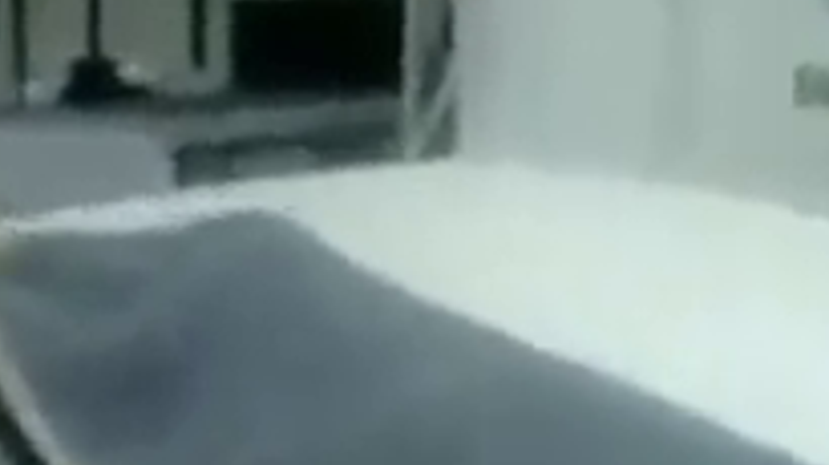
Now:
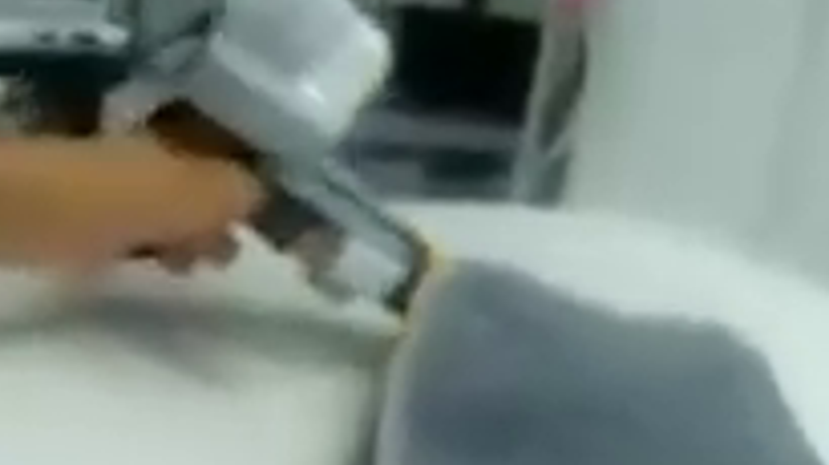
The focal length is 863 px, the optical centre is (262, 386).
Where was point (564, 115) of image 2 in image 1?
[438, 76]
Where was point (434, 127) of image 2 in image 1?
[311, 112]
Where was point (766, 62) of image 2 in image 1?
out of view
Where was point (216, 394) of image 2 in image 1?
out of view
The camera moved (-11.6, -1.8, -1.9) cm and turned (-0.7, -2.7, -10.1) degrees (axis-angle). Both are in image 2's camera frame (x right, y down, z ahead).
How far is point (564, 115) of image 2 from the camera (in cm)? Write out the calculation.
Same point in image 1: (438, 76)
Lens distortion: too large to triangulate
Estimated depth ≈ 263.5 cm
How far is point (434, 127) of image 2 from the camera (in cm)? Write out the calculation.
Same point in image 1: (311, 112)
Lens distortion: too large to triangulate
Estimated depth ≈ 254.5 cm
